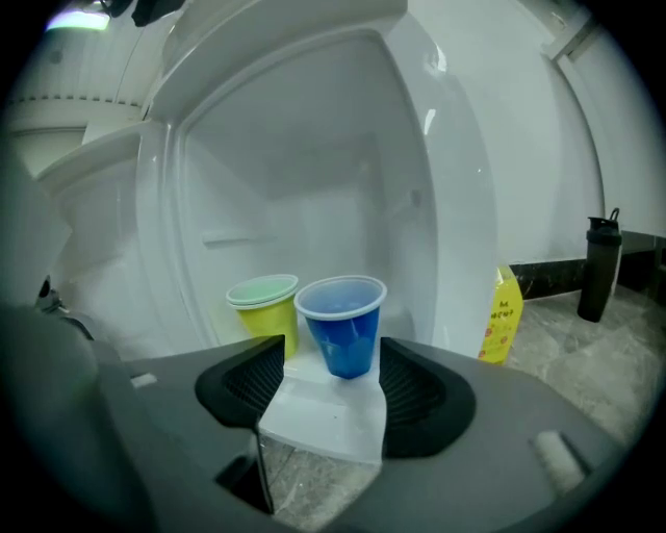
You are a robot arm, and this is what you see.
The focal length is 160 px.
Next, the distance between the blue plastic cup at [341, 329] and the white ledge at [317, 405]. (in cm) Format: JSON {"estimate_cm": 10.1}
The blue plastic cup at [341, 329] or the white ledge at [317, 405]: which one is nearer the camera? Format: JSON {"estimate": "blue plastic cup"}
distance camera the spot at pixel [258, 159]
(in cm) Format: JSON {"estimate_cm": 24.1}
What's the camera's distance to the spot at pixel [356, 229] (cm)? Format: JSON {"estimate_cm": 23.3}
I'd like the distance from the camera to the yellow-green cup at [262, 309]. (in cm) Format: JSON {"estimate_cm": 12.9}
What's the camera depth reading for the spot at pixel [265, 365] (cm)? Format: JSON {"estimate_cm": 6.9}
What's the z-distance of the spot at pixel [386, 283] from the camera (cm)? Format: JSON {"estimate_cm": 23.0}
